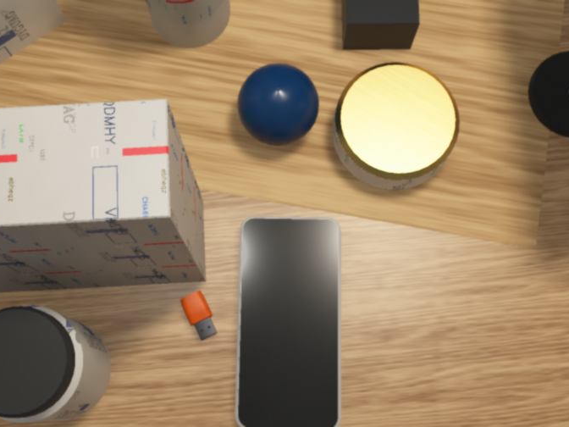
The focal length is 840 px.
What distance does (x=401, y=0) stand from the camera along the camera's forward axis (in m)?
0.583

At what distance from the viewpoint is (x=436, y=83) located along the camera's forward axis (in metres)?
0.577

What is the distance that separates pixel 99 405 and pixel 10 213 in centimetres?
21.8

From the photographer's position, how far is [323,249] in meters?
0.578

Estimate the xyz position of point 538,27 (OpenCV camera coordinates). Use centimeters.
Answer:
(18.8, -13.7, 62.5)

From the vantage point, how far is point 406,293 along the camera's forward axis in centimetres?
58.0

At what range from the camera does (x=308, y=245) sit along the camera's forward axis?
1.899 ft

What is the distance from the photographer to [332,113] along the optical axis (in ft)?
1.998

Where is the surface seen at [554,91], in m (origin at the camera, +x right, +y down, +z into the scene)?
(0.193, -0.087, 0.605)

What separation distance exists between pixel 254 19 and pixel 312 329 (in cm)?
23.5

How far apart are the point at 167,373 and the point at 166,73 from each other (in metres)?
0.217

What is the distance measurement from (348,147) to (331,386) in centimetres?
16.0

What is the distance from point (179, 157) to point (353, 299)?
0.634 ft

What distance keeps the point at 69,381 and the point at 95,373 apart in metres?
0.046

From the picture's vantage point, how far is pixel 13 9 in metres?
0.570

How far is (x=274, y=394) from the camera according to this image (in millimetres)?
555

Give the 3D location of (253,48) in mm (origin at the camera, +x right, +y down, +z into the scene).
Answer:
(-23, -122, 620)

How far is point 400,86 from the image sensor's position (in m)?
0.577
